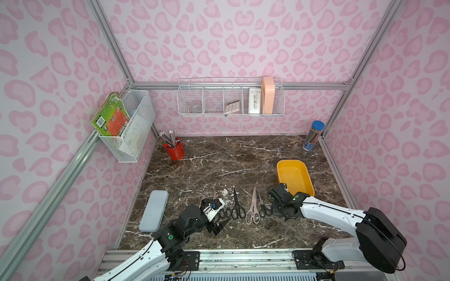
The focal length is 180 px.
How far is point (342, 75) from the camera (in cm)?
95.4
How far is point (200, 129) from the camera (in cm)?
124.1
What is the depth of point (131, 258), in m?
0.514
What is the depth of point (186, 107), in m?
1.011
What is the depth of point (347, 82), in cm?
95.6
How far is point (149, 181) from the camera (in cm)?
100.9
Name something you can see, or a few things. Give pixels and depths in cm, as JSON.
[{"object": "black handled steel scissors", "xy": [215, 200], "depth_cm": 65.5}, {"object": "small black handled scissors", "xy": [224, 212], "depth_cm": 89.0}, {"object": "all black scissors", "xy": [238, 211], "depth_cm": 89.2}, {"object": "black handled medium scissors", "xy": [264, 211], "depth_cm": 89.2}, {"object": "pink kitchen scissors", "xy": [253, 213], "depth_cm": 87.4}, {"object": "white paper in basket", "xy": [136, 128], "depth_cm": 86.6}]
